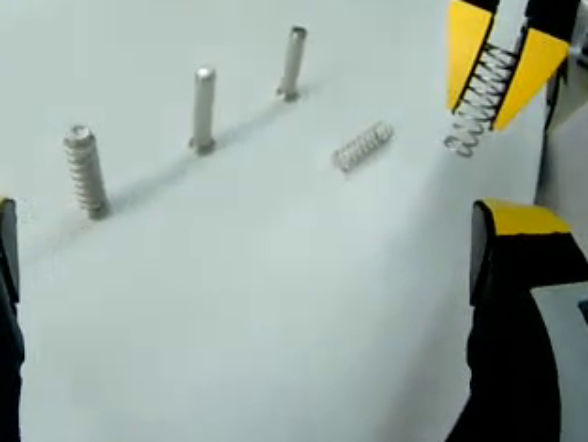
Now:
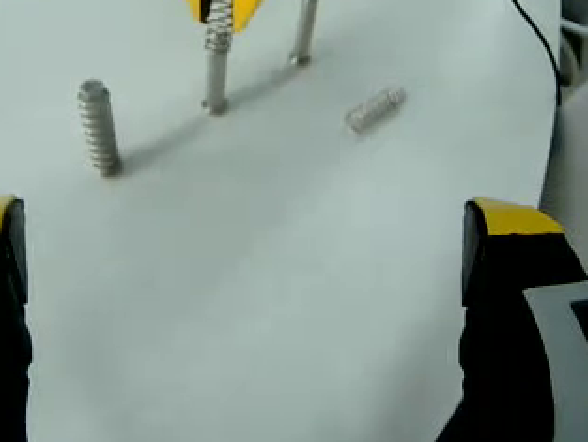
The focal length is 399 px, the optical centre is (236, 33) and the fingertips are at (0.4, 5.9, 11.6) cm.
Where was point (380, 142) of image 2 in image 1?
[367, 180]
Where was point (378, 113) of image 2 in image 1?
[366, 151]
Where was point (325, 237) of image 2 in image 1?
[314, 277]
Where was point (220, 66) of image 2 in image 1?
[207, 103]
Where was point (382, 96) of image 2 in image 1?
[370, 133]
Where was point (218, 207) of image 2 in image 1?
[207, 249]
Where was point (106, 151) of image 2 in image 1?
[92, 195]
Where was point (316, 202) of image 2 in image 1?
[304, 242]
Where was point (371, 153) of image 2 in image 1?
[358, 190]
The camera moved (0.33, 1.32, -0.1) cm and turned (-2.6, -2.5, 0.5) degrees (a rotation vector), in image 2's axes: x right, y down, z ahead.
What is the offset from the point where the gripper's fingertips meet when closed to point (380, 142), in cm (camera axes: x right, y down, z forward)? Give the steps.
In image 1: (367, 180)
Lens distortion: too large to triangulate
Depth ≈ 23.4 cm
Right of the camera ≈ 9.1 cm
Down from the camera ≈ 6.9 cm
Offset = (right, down, depth) − fingertips = (9.1, 6.9, 23.4) − (0.4, 5.9, 11.6) = (8.7, 1.0, 11.8) cm
Is that point where the fingertips would close? no
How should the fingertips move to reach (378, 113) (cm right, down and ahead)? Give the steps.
In image 1: (366, 151)
Lens distortion: too large to triangulate
Depth ≈ 25.0 cm
Right of the camera ≈ 9.5 cm
Down from the camera ≈ 5.3 cm
Offset = (right, down, depth) − fingertips = (9.5, 5.3, 25.0) − (0.4, 5.9, 11.6) = (9.1, -0.6, 13.4) cm
Is that point where the fingertips would close? no
